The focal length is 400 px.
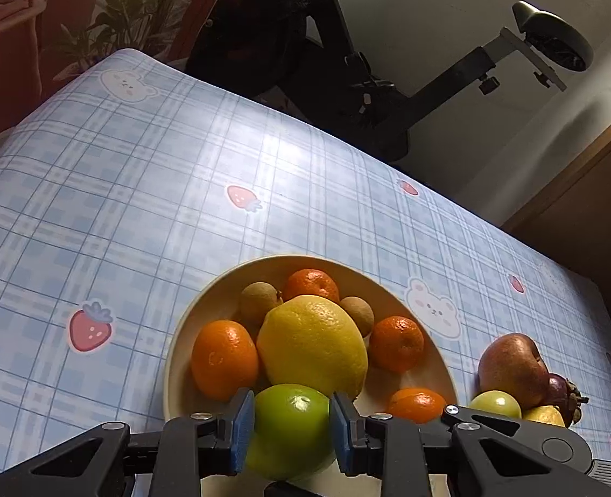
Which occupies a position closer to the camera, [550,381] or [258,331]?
[258,331]

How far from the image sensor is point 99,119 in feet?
0.97

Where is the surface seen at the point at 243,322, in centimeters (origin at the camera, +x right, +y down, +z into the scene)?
(-3.6, 4.2, 22.6)

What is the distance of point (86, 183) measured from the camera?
9.88 inches

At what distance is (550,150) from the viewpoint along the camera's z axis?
0.78 meters

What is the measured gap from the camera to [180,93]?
0.37 meters

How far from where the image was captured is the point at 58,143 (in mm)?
260

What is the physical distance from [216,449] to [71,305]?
0.15 m

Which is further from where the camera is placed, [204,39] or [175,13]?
[204,39]

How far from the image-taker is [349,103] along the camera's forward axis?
100.9cm

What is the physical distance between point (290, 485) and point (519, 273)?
44.7 centimetres

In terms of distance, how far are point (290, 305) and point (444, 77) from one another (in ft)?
2.86

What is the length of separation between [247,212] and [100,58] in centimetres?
65.4

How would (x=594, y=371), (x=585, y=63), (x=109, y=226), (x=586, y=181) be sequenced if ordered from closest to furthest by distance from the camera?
(x=109, y=226) → (x=594, y=371) → (x=586, y=181) → (x=585, y=63)

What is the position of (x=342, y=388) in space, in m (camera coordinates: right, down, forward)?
(0.019, 0.070, 0.193)

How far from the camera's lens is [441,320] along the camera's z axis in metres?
0.34

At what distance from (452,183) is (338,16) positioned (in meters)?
0.70

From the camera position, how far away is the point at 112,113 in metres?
0.31

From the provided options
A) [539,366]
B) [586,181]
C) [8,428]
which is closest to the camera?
[8,428]

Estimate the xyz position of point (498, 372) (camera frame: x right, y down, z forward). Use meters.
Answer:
(0.154, 0.093, 0.282)

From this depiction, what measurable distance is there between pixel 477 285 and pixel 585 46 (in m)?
0.66

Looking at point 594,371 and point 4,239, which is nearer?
point 4,239

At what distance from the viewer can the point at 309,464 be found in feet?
0.45
